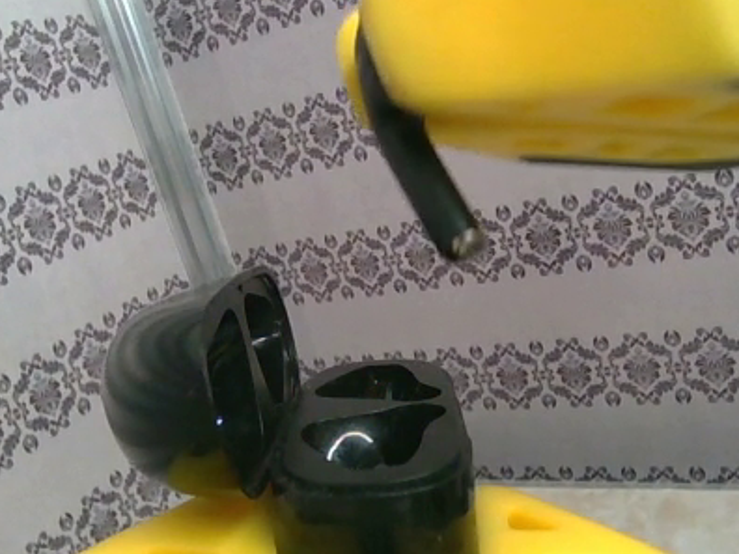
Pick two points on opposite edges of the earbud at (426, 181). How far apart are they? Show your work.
Actual size ≈ 2.7 cm
Opposite edges: (355, 51), (467, 256)
Apparent size = √((467 - 355)² + (256 - 51)²) = 234 px
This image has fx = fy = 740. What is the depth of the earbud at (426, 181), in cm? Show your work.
Distance = focal length · actual size / apparent size = 740 · 2.7 / 234 = 8.5 cm
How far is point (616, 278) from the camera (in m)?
0.620
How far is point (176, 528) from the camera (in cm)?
7.2
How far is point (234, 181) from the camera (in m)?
0.751
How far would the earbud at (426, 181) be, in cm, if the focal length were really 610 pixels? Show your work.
Distance = focal length · actual size / apparent size = 610 · 2.7 / 234 = 7.0 cm
